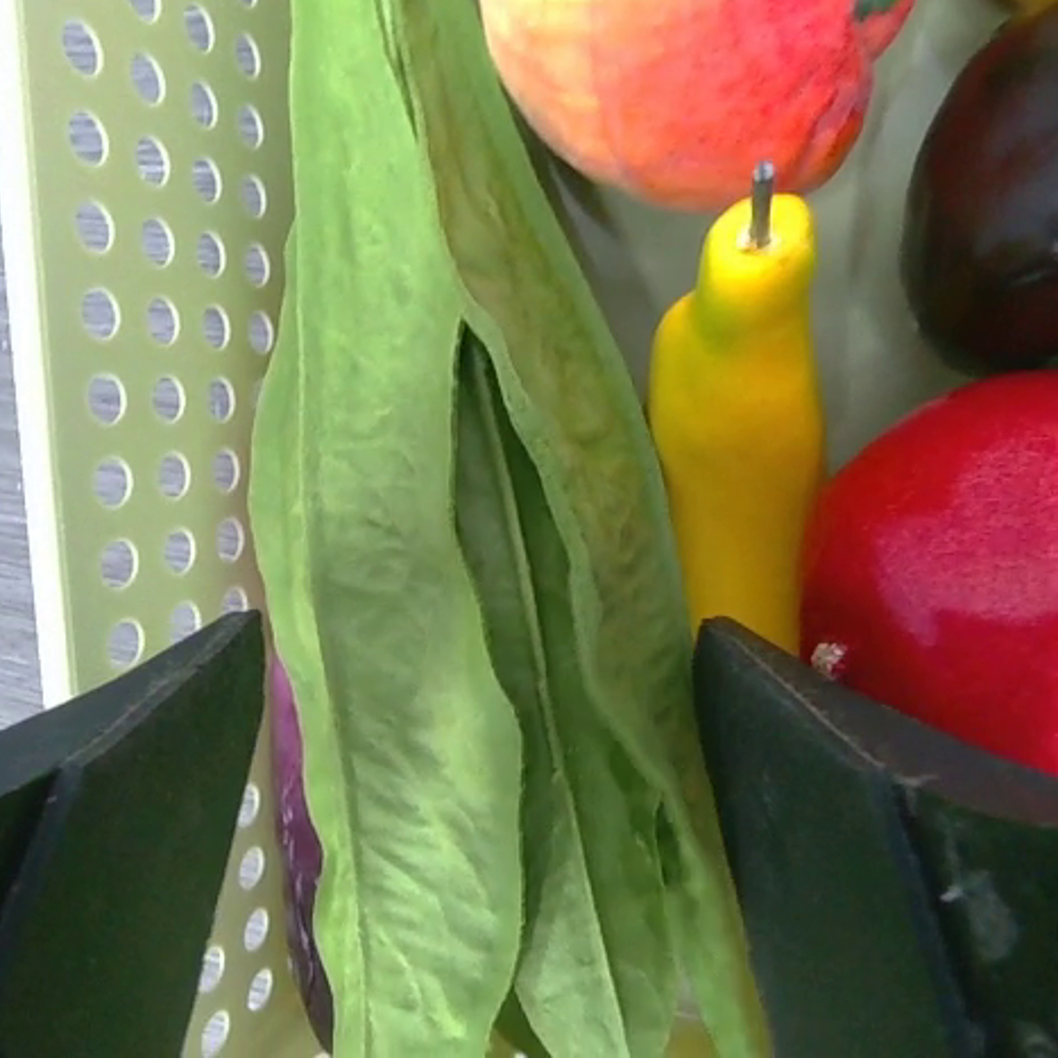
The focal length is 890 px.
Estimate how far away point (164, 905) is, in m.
0.103
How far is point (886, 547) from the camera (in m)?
0.126
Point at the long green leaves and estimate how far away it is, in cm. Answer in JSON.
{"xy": [377, 540], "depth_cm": 15.0}
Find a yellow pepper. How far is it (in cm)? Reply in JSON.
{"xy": [739, 424], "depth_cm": 13.6}
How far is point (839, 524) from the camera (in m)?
0.133
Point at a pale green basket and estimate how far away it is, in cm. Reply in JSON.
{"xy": [141, 311], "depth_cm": 16.1}
